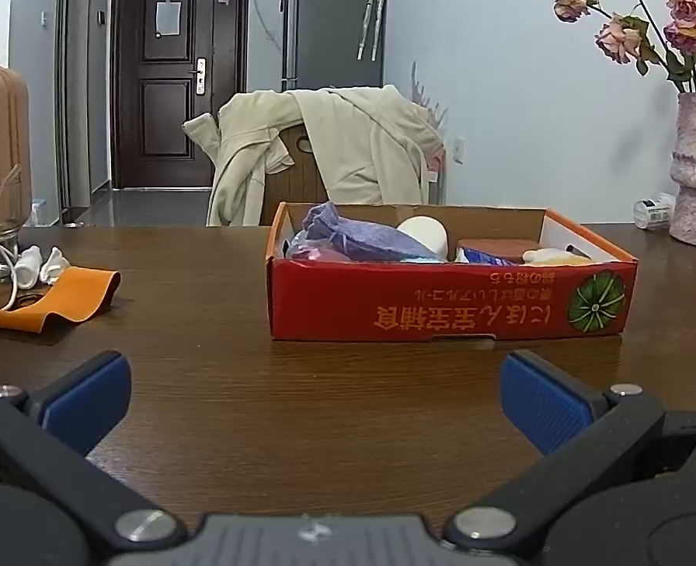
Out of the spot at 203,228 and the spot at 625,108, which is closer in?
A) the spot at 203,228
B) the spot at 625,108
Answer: A)
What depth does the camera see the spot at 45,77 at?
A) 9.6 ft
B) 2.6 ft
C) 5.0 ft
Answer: A)
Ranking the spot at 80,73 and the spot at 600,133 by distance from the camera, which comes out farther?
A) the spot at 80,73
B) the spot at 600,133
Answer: A)
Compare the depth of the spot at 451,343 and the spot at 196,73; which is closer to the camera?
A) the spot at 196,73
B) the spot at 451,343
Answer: B)
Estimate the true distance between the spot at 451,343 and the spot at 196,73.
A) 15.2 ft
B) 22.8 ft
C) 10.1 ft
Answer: A)
